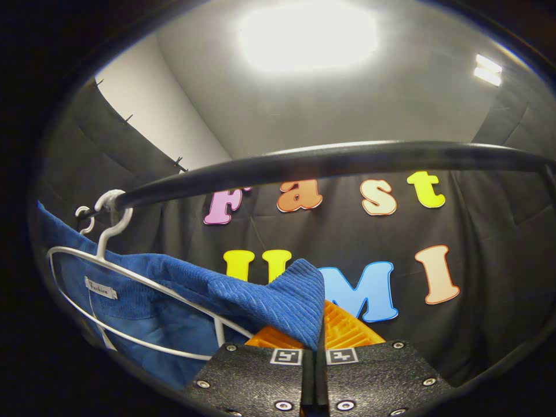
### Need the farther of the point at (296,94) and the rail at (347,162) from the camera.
The point at (296,94).

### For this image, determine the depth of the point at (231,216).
0.93 m.

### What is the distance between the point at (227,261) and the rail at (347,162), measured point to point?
0.83 m.

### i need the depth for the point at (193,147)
1.84 m.

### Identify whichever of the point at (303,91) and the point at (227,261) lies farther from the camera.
The point at (303,91).

